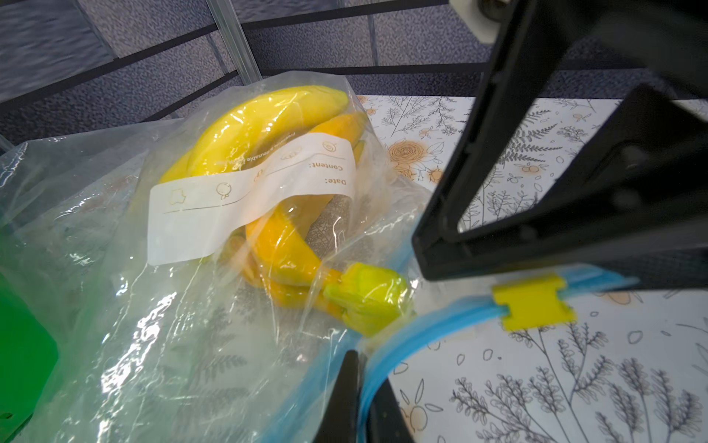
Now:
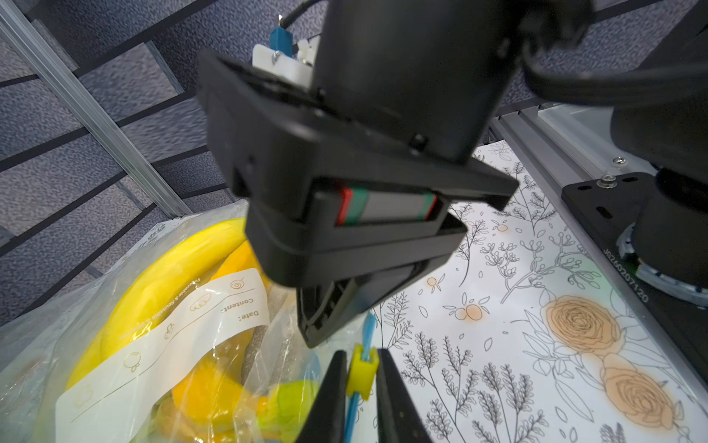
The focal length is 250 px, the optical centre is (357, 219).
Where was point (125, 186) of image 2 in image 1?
[214, 42]
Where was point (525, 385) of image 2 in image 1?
[687, 405]
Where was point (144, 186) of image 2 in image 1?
[231, 48]
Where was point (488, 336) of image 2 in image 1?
[634, 328]
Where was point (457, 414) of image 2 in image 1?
[571, 394]
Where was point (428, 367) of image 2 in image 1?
[538, 329]
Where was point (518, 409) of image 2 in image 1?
[669, 426]
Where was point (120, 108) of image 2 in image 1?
out of view
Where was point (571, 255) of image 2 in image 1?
out of view
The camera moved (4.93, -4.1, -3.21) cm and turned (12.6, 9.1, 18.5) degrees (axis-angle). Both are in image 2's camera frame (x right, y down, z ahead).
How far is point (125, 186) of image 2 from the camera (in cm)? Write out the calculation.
In image 1: (214, 42)
Lens distortion: small, but non-square pixels can throw off triangulation
Estimated depth ≈ 54.5 cm
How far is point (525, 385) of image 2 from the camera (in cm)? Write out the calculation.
In image 1: (687, 405)
Lens distortion: small, but non-square pixels can throw off triangulation
Estimated depth ≈ 15.5 cm
